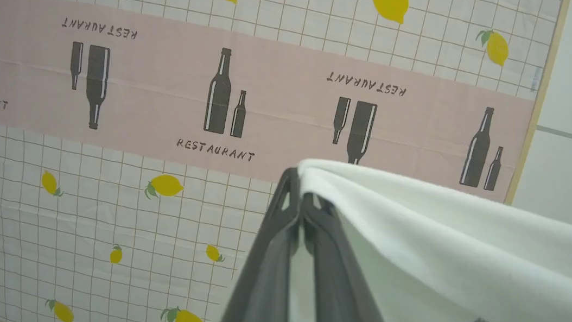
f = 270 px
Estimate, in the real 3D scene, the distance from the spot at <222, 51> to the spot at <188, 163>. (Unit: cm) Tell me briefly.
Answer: 25.9 cm
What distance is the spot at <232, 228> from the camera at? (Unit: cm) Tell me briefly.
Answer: 62.3 cm or so.
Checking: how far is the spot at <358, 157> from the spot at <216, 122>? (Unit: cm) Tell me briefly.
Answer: 32.5 cm or so.
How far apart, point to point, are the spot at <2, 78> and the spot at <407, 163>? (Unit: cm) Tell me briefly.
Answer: Around 94.2 cm.
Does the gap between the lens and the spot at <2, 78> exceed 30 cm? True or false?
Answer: True
